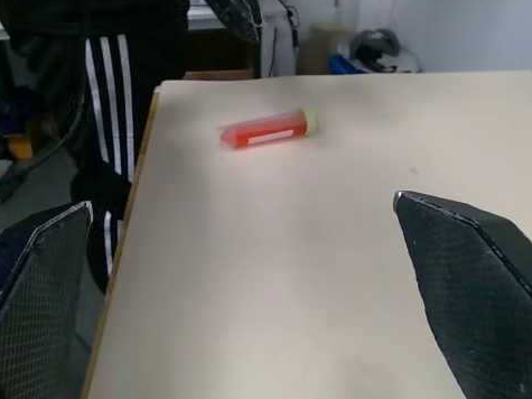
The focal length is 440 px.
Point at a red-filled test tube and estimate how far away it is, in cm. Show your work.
Position in the image: (298, 122)
Opposite edges: (221, 137), (316, 120)
Size in pixels = √((316 − 221)² + (137 − 120)²) = 97 px
Physical size ≈ 11.6 cm
Distance = focal length × physical size ÷ size in pixels = 440 × 11.6 ÷ 97 = 52.6 cm
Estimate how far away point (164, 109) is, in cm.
68.6
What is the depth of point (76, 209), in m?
0.094
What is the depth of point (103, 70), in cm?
81.2
